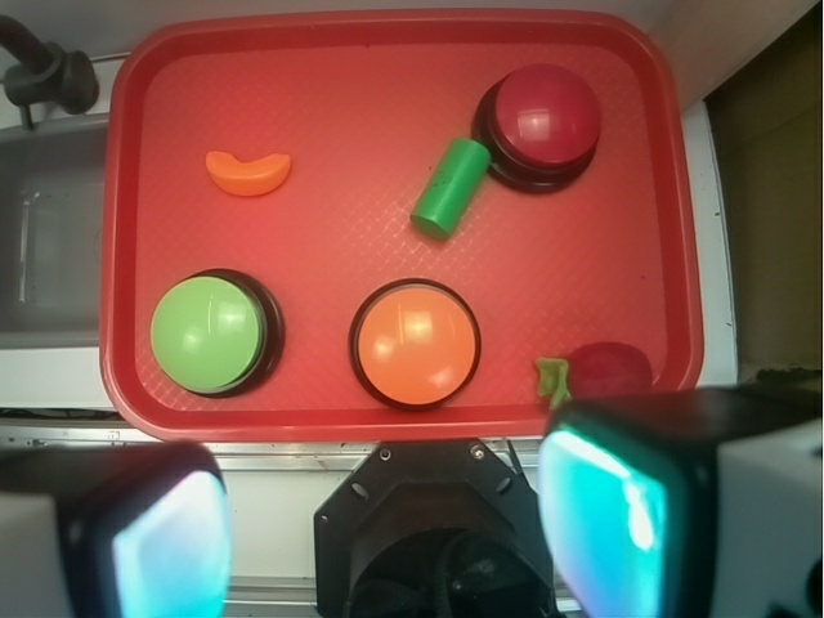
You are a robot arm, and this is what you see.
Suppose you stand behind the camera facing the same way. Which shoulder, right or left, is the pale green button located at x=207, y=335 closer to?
left
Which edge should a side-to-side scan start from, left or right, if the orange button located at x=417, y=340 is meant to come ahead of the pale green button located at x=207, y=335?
right
